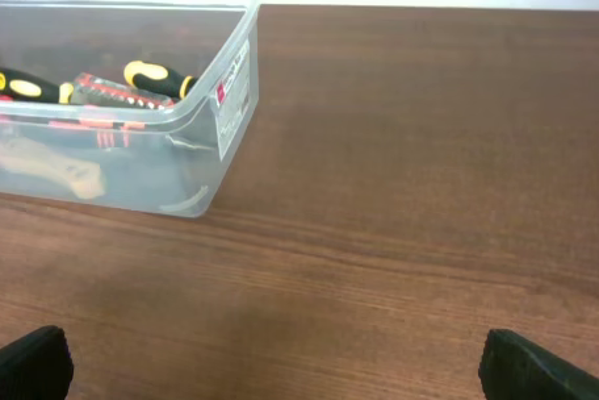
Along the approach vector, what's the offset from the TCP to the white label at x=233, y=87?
0.241 m
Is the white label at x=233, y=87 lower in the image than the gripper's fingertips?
no
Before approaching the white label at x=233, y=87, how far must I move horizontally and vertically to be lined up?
0.032 m to the left / 0.012 m up
